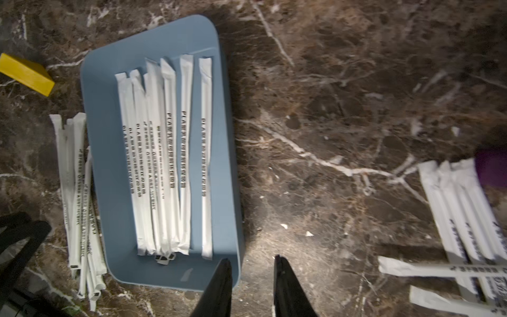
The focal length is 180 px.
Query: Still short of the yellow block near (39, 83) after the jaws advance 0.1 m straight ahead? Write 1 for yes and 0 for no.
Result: 1
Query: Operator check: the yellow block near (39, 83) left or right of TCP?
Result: Left, as far as I can tell.
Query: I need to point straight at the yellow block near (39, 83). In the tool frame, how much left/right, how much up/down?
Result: You'd move 0.341 m left and 0.068 m up.
